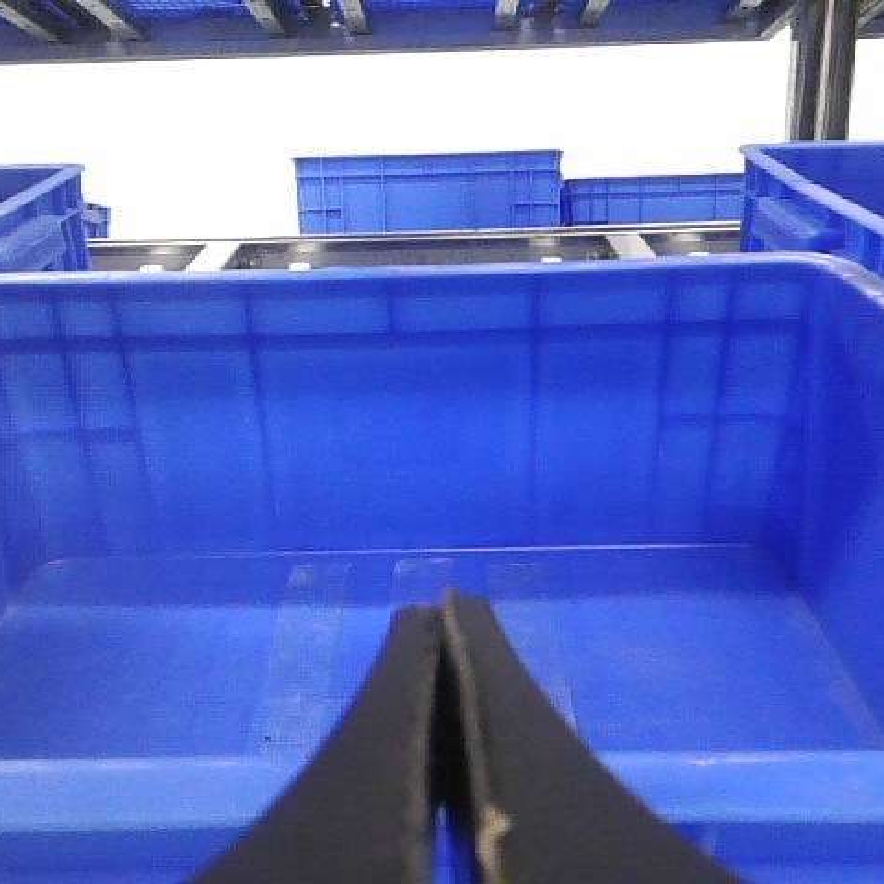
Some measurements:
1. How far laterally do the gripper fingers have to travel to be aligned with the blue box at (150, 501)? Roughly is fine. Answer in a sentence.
In the left-right direction, the blue box at (150, 501) is displaced from the claw by 6 in to the left.
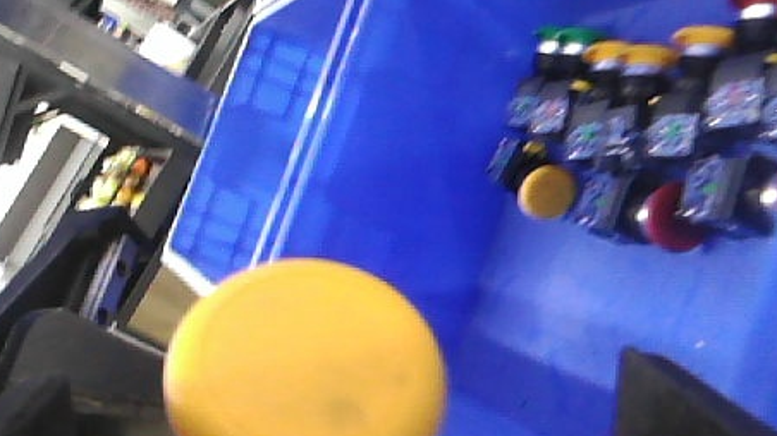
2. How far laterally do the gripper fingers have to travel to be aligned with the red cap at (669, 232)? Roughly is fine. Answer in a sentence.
In the left-right direction, the red cap at (669, 232) is displaced from the claw by 7 in to the right.
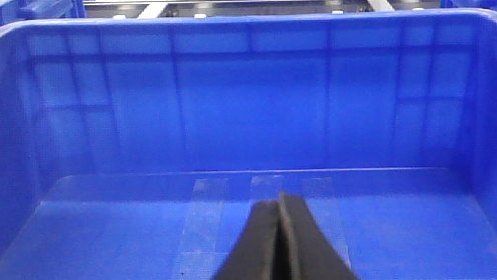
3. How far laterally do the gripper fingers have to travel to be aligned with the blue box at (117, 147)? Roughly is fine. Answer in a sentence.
In the left-right direction, the blue box at (117, 147) is displaced from the claw by 6 in to the left.
